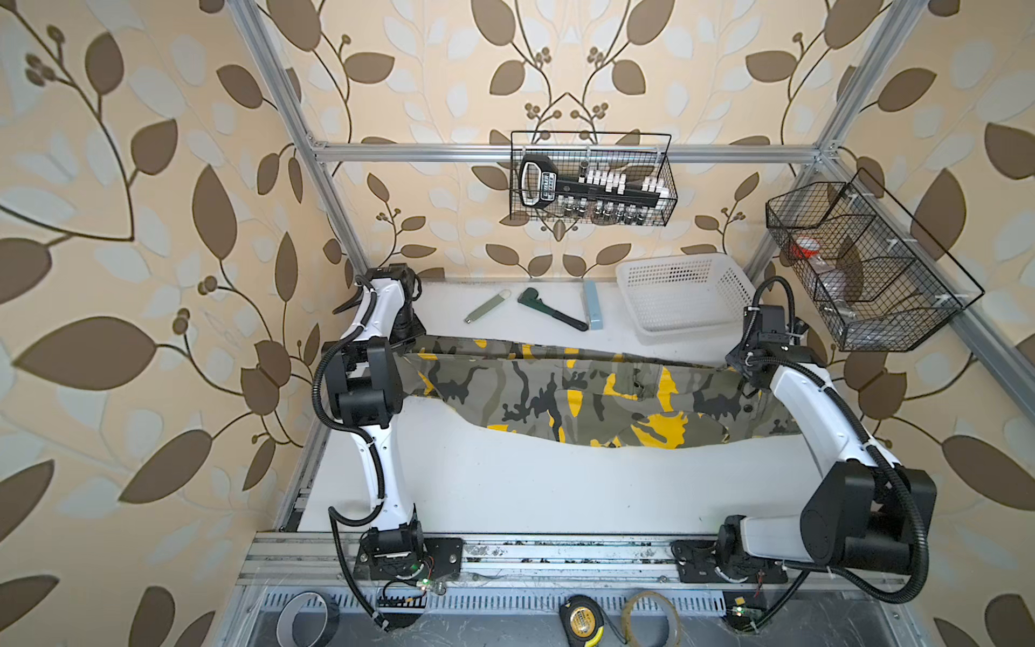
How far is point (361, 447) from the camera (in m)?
0.607
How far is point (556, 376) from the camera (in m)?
0.930
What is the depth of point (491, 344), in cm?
107.1
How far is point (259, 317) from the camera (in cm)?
79.4
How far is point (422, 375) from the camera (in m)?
0.958
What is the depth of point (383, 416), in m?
0.596
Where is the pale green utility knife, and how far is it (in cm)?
(486, 307), 116.4 cm
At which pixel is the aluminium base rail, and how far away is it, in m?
(266, 562), 0.765 m
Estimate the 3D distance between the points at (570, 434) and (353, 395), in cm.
49.0
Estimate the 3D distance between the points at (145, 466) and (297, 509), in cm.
34.5
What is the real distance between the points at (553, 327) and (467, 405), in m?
0.335
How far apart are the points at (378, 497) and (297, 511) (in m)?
0.353
